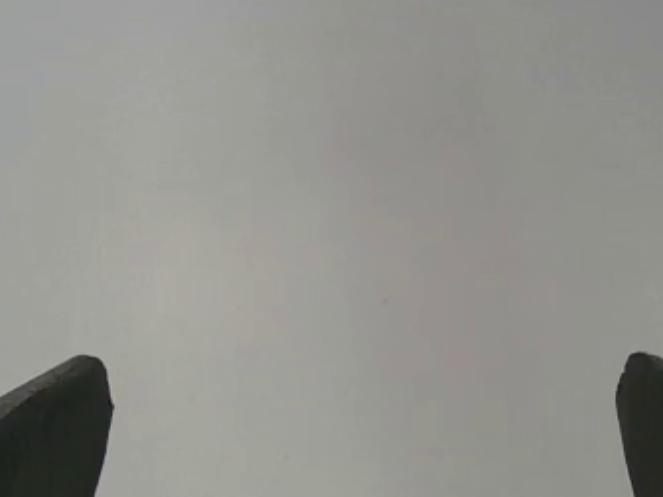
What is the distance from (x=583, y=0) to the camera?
32.2 cm

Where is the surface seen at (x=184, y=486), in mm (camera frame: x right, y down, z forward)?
(-62, 101, 361)

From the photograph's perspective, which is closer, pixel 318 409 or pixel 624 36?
pixel 624 36

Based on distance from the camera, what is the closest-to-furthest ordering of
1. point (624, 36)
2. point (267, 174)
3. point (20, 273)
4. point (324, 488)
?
point (624, 36)
point (324, 488)
point (267, 174)
point (20, 273)

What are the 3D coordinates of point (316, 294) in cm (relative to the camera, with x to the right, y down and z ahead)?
(-0.6, 1.9, 34.9)

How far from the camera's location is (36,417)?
117 mm

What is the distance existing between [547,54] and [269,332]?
15.8cm

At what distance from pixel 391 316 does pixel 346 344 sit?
0.022m

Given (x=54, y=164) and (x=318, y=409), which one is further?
(x=54, y=164)

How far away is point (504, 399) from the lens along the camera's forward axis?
31.0cm

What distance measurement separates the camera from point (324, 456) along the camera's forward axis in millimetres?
336

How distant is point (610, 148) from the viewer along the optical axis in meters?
0.308

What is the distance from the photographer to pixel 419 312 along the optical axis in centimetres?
32.9

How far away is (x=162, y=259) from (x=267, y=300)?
58 millimetres

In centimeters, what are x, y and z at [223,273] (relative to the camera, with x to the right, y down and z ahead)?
(-4.6, 1.1, 36.9)

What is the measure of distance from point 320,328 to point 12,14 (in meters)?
0.243

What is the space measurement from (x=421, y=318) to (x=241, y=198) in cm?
9.8

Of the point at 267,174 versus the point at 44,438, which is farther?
the point at 267,174

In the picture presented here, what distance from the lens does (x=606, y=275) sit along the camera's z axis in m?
0.302

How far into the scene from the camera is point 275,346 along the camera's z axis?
35.3 centimetres

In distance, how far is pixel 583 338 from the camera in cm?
30.1

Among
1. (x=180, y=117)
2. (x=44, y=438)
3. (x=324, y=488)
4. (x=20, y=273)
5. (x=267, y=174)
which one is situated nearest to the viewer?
(x=44, y=438)

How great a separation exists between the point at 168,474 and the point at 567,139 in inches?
8.49
